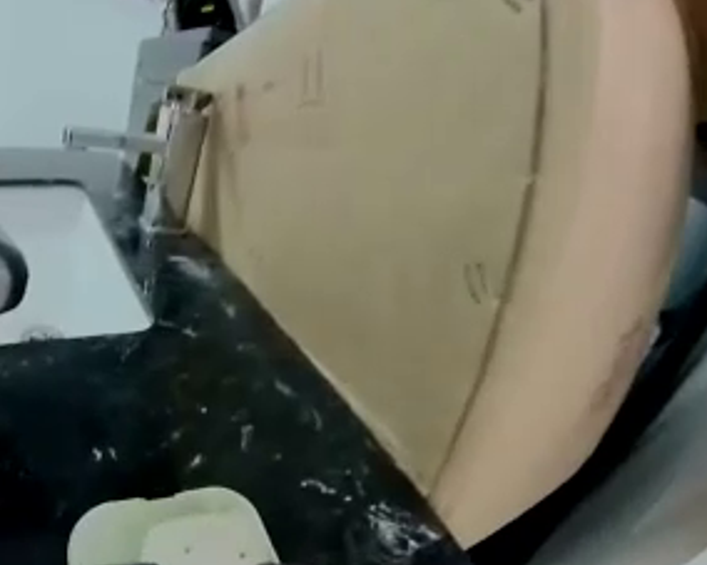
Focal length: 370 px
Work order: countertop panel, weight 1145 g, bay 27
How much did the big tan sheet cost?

The photo can't tell us what the tan sheet cost.

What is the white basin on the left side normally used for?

It is normally used for washing things, such as hands or dishes.

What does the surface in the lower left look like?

It is a dark, glossy counter with white marble-like streaks.

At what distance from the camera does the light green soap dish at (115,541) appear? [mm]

109mm.

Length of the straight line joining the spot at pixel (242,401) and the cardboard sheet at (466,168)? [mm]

180mm.

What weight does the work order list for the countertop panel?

The work order lists a weight of 1145 g.

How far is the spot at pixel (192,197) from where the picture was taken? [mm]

437mm.

